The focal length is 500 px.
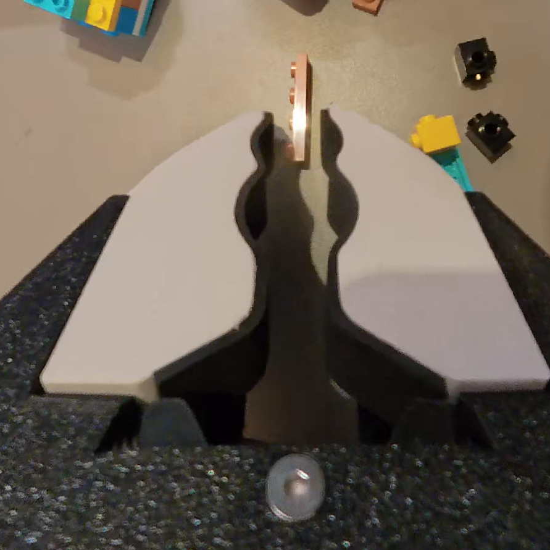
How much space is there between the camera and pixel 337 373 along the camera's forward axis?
8.2 cm

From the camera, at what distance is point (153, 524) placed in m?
0.056

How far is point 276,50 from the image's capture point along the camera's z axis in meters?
0.142

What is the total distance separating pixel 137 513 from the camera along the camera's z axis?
56 millimetres

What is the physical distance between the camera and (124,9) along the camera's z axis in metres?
0.135

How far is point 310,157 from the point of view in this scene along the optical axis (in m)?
0.144

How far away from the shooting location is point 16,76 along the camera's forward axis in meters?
0.159

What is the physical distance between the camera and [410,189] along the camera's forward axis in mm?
93

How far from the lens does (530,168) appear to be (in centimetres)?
13.3
